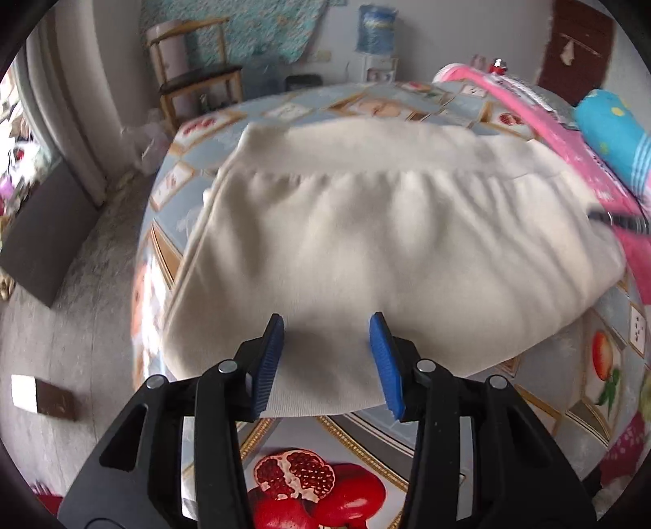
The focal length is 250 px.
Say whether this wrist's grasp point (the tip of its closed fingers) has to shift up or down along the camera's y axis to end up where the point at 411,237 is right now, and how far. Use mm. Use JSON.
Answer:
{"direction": "up", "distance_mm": 49}

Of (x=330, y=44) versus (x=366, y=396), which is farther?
(x=330, y=44)

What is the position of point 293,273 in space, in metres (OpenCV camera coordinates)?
(-0.020, 0.009, 0.147)

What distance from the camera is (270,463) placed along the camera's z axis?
10.4cm

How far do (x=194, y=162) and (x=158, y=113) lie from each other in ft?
4.348

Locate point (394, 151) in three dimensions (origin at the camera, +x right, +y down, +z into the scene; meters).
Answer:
(0.062, -0.099, 0.211)

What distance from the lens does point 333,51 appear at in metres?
1.340

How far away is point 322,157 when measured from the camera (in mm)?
211

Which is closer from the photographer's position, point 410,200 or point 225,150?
point 410,200

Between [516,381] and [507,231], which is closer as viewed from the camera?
[516,381]

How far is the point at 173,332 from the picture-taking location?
4.06 inches

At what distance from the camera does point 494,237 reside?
158 millimetres

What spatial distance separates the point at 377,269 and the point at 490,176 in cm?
16.2

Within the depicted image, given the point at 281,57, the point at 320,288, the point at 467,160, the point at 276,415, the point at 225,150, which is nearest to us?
the point at 276,415

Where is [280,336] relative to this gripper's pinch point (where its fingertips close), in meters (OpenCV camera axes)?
(-0.021, 0.000, -0.023)

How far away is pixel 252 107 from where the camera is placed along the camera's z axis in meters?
0.358

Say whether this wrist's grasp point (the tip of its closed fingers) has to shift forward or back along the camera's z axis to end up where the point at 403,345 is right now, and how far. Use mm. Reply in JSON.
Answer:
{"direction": "back", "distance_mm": 40}

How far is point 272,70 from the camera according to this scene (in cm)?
125.1

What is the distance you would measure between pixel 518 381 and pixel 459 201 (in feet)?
0.477

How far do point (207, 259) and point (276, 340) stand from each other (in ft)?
0.234

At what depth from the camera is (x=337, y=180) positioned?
187 millimetres

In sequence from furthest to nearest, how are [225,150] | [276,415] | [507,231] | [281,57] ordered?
[281,57]
[225,150]
[507,231]
[276,415]

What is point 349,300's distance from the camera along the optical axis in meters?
0.136

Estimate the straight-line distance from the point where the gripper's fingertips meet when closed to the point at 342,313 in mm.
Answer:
10

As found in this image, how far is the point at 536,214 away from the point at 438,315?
16.9 cm

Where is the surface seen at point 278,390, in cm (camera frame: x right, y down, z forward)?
(-2.4, 6.4, 10.9)

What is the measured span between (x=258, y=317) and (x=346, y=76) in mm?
1998
